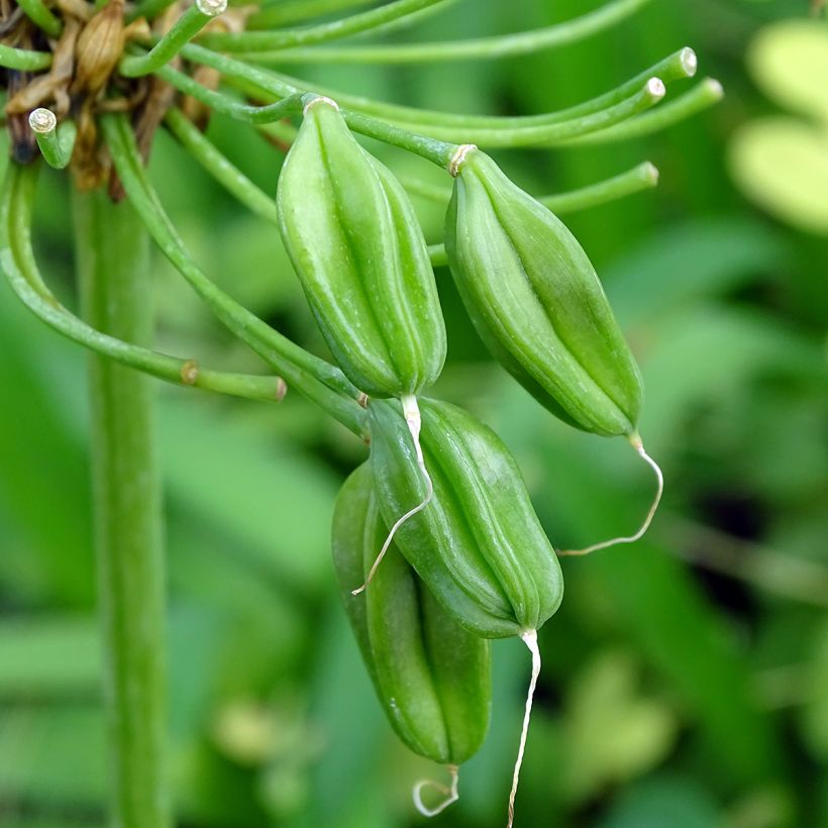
<question>How long is it, the cluster of seed pods at <433, 444>? (Unit: centimetres) Round it. Use a full sentence.</question>
<answer>The longest side of the cluster of seed pods at <433, 444> is approximately 7 cm.</answer>
<question>Give the depth of the curled white tendril at <429, 485> relative to the camera. (Unit: centimetres) Round it. Use a full sentence.</question>
<answer>Seen from the camera, the curled white tendril at <429, 485> lies at a depth of 20 cm.</answer>
<question>What's your best estimate of how long the unripe seed capsule at <409, 640> is? (Unit: centimetres) Round it. Use a full sentence.</question>
<answer>Taking its longest dimension, the unripe seed capsule at <409, 640> measures about 3 cm.</answer>
